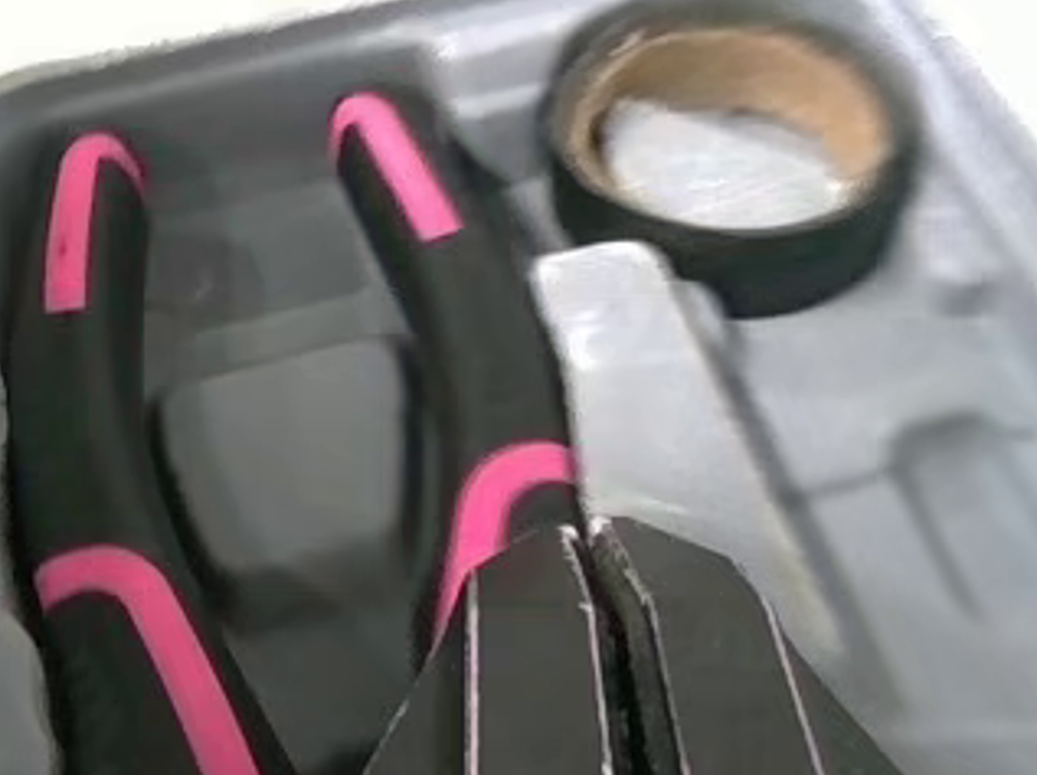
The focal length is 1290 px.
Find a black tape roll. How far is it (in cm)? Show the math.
Pixel: (803, 80)
Edge pixels: (566, 71), (891, 226)
Size in the image = sqrt((891 - 566)**2 + (226 - 71)**2) = 360 px
Actual size ~ 4.1 cm
Distance from the camera = focal length * actual size / size in the image = 1290 * 4.1 / 360 = 14.7 cm
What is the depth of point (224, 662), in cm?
11.3
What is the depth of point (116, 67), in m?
0.147
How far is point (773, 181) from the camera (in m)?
0.148
